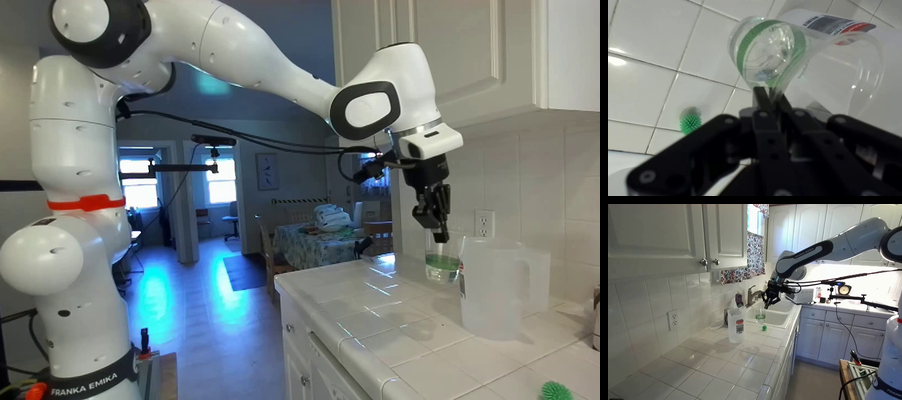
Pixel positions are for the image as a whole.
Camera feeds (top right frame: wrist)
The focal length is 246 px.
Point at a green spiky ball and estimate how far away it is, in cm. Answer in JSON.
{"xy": [690, 123], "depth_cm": 42.1}
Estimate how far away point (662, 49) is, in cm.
38.0
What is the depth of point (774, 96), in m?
0.159
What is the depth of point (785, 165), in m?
0.084
